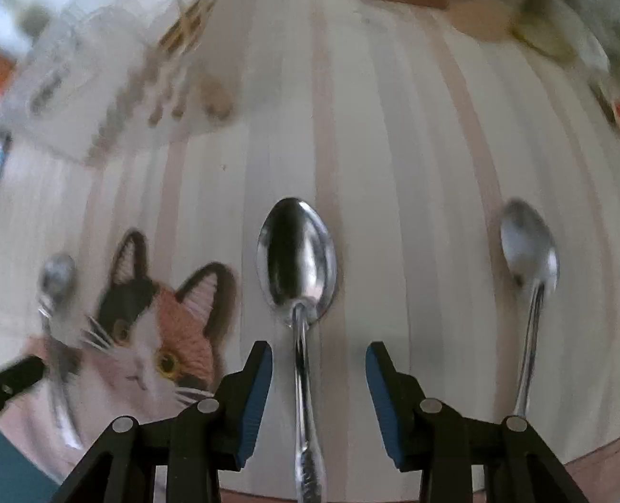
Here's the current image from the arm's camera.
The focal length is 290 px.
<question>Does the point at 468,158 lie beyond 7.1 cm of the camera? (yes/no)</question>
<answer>yes</answer>
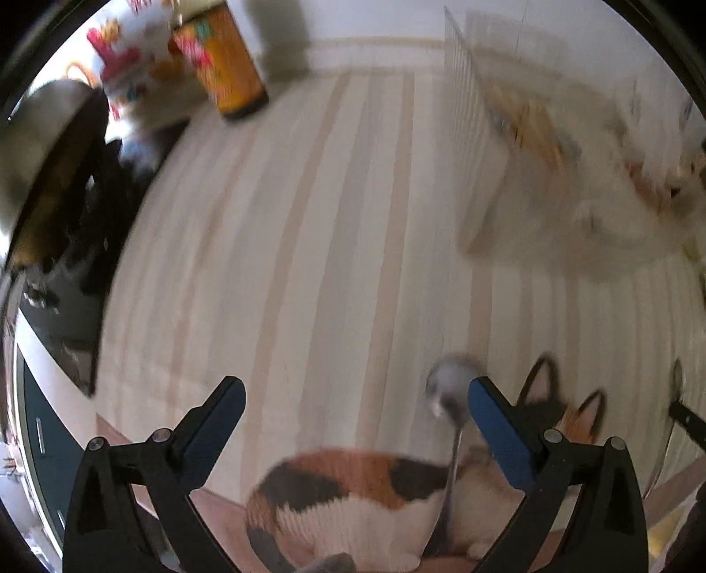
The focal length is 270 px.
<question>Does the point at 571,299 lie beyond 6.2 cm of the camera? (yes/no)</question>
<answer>yes</answer>
